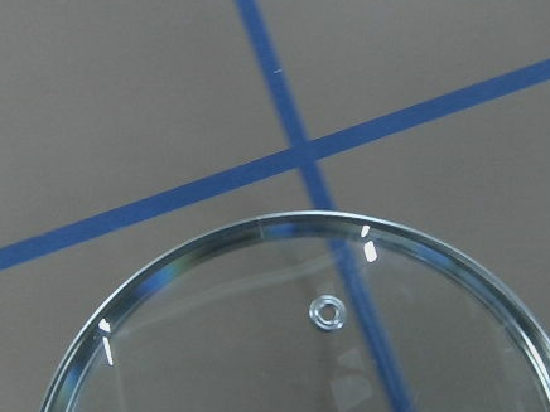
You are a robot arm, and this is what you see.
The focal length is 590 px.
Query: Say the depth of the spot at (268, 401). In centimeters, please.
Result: approx. 26.1 cm
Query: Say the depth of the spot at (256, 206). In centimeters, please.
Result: approx. 27.5 cm
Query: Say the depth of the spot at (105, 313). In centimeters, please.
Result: approx. 20.5 cm
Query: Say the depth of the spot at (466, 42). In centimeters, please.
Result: approx. 28.2 cm
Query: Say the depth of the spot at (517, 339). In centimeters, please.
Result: approx. 20.2 cm
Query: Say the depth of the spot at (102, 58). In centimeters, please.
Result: approx. 28.1 cm
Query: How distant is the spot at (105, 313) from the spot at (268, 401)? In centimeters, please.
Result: approx. 9.4 cm
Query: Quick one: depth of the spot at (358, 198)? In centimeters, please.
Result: approx. 27.6 cm
